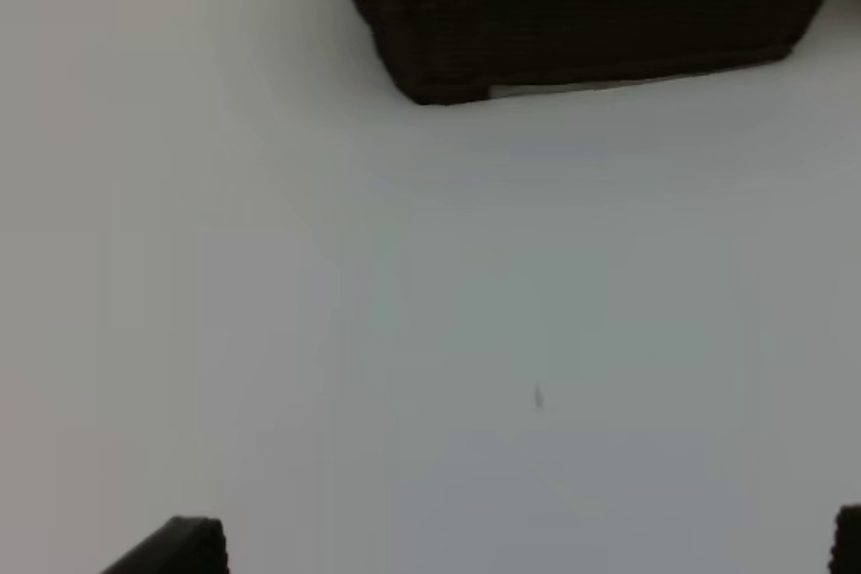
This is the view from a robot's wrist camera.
<question>how far left or right do the fingers have to go to be in line with the dark basket at (588,28)
(Unit: centimeters) Format: JSON Use signs: + is right.</question>
<answer>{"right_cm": 4.4}</answer>
<question>How deep is the dark basket at (588,28) relative to the fingertips, in the gripper's pointing direction in centimeters? Format: JSON</question>
<answer>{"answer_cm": 41.1}</answer>
